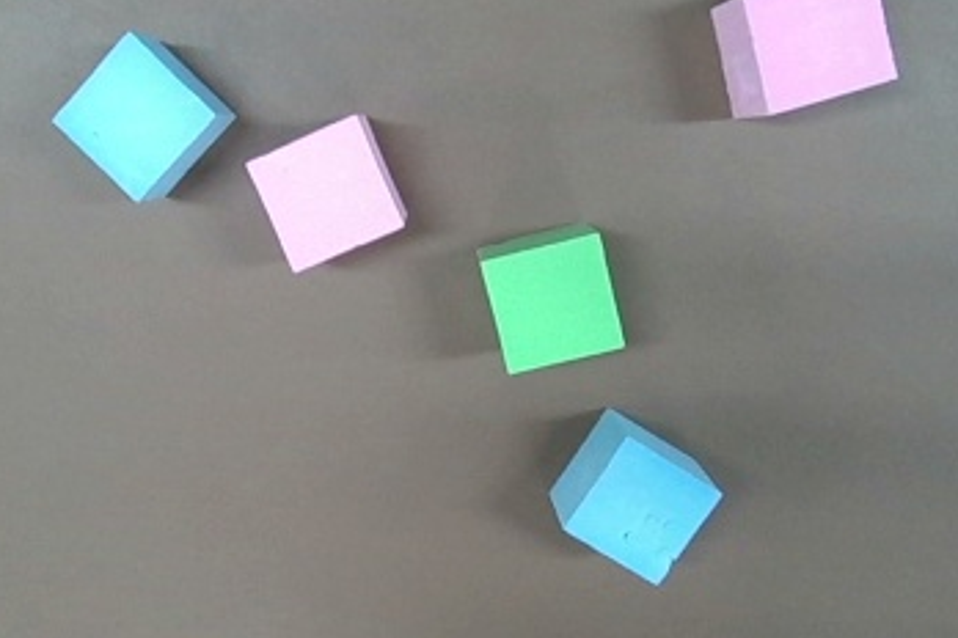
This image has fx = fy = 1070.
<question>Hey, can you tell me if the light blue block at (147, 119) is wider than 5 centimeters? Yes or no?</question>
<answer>Yes.</answer>
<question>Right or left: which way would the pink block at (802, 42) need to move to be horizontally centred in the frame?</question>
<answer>Left.</answer>
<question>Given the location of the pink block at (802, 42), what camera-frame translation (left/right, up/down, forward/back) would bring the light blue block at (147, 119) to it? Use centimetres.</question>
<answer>Right by 31.6 centimeters, up by 3.2 centimeters and back by 2.4 centimeters.</answer>
